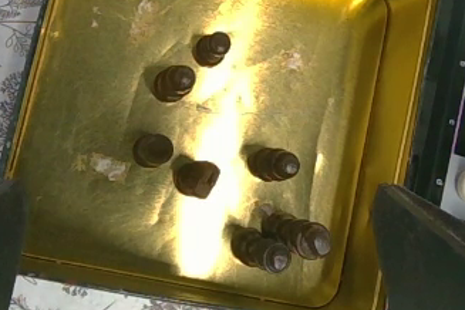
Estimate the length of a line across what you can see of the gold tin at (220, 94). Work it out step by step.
Real size ~ 17.8 cm
Opposite edges: (31, 61), (411, 128)
Apparent size = sqrt((411 - 31)**2 + (128 - 61)**2) = 386 px
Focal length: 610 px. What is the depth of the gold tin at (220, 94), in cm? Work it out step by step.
Depth = focal length * real size / apparent size = 610 * 17.8 / 386 = 28.1 cm
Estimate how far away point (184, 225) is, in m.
0.292
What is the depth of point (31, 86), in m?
0.273
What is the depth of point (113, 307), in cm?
28.7
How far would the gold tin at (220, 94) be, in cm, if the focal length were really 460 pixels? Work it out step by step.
Depth = focal length * real size / apparent size = 460 * 17.8 / 386 = 21.2 cm
